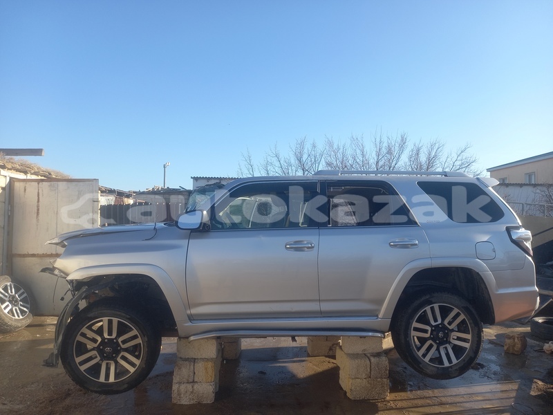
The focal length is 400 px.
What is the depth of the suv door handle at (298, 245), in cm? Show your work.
Endpoints: (284, 245), (314, 245)
True size ≈ 25.2 cm
Size in the image = 314 − 284 = 30 px
Distance from the camera = focal length × true size ÷ size in the image = 400 × 25.2 ÷ 30 = 336.0 cm
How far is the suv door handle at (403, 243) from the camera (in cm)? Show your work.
Endpoints: (388, 243), (418, 243)
True size ≈ 25.0 cm
Size in the image = 418 − 388 = 30 px
Distance from the camera = focal length × true size ÷ size in the image = 400 × 25.0 ÷ 30 = 333.3 cm
